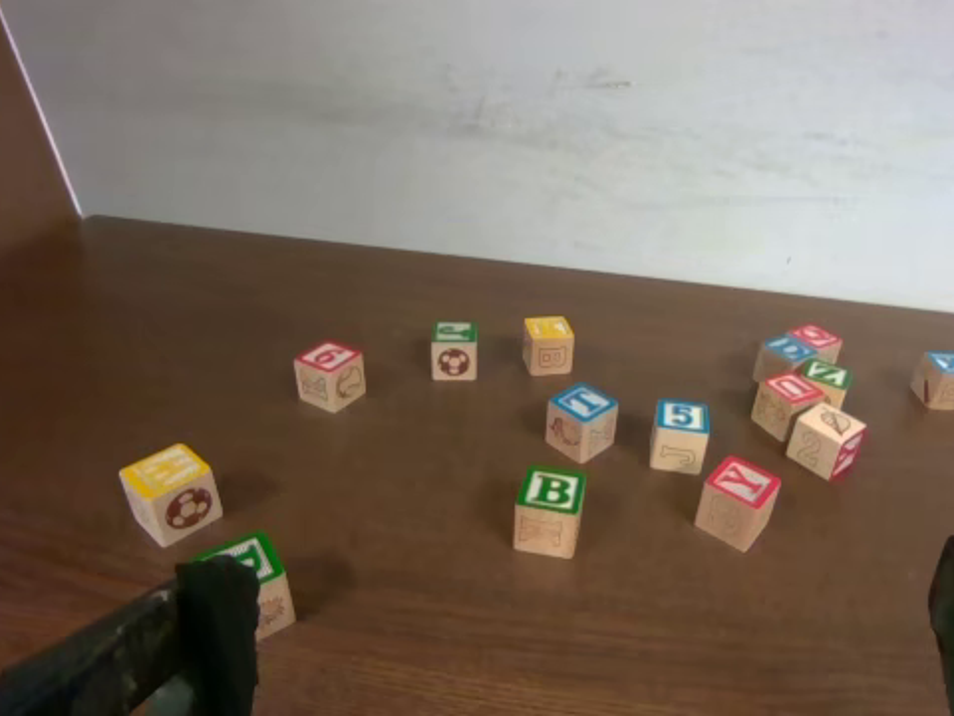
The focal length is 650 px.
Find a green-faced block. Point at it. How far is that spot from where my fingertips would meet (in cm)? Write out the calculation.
Where the fingertips would meet: at (568, 587), depth ≈ 9.5 cm
Green-faced block: at (555, 486), depth ≈ 32.0 cm
Forward = object depth - fingertip depth = 32.0 - 9.5 = 22.5 cm
Right of the fingertips ≈ -0.9 cm
Down from the fingertips ≈ 2.9 cm
Total distance = sqrt(forward^2 + right^2 + down^2) = sqrt(22.5^2 + (-0.9)^2 + 2.9^2) = 22.7 cm
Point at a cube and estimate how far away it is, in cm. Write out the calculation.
Pixel: (169, 486)
Edge pixels: (153, 455), (191, 532)
Apparent size = sqrt((191 - 153)^2 + (532 - 455)^2) = 86 px
Real size ≈ 4.1 cm
Distance = focal length * real size / apparent size = 650 * 4.1 / 86 = 31.0 cm
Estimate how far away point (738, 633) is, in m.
0.290
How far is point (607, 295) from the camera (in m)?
0.584
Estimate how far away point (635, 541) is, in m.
0.332
